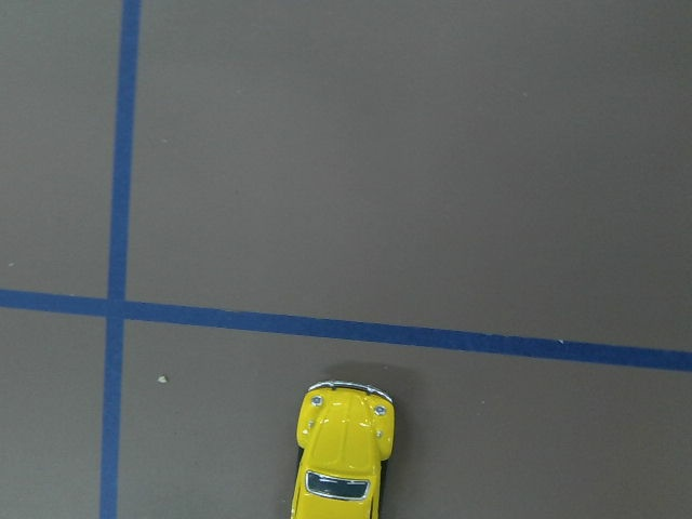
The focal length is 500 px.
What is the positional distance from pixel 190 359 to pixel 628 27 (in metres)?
0.273

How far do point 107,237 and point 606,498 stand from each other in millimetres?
293

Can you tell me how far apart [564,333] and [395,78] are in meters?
0.153

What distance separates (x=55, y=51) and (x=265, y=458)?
0.239 metres

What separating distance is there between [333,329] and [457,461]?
95 mm

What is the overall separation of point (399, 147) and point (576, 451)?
179 millimetres

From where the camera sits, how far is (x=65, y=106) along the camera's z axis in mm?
259

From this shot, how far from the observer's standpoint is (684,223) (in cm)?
24.4

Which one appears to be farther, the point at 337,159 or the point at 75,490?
the point at 75,490

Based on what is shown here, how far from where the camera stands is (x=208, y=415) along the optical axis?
0.880ft

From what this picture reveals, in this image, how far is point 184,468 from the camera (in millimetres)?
271

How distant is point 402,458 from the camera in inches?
10.35

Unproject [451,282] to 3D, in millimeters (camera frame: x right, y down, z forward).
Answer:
(53, 11, 254)

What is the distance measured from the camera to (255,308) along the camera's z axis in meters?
0.262

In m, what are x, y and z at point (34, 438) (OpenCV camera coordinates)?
(-0.171, 0.097, 0.275)

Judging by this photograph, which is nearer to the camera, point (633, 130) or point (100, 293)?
point (633, 130)

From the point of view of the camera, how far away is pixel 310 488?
231mm

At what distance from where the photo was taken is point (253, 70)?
0.825ft

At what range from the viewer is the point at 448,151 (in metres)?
0.248

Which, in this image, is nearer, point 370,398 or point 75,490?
point 370,398

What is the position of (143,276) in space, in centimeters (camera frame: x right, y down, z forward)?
(-10.7, 0.8, 26.4)
